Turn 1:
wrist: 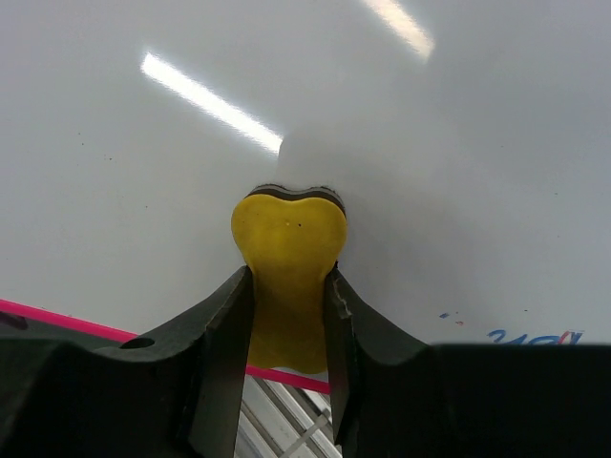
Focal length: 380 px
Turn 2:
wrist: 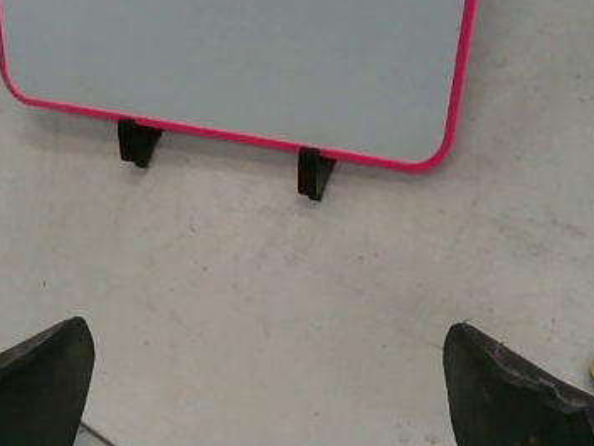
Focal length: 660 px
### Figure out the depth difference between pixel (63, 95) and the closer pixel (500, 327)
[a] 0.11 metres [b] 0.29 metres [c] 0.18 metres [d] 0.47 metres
[a]

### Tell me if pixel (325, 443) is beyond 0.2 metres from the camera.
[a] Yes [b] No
[a]

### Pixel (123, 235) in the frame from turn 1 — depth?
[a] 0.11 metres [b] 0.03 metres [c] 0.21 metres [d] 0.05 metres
[c]

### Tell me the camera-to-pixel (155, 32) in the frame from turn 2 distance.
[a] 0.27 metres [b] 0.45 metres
[b]

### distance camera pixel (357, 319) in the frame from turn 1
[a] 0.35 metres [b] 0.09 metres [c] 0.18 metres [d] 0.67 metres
[b]

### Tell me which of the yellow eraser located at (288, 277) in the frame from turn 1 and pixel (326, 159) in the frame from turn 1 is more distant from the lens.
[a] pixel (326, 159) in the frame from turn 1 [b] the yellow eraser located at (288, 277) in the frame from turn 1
[a]

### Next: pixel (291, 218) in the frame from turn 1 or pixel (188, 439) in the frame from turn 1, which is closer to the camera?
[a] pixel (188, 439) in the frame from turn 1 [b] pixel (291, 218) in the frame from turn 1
[a]

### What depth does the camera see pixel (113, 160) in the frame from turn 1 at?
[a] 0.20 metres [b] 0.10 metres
[a]

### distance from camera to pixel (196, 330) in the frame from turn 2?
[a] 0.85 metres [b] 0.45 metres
[b]

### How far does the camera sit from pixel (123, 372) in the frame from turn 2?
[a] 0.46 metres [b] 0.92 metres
[a]

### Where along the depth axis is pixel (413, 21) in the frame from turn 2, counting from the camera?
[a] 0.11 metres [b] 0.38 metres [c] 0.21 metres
[b]

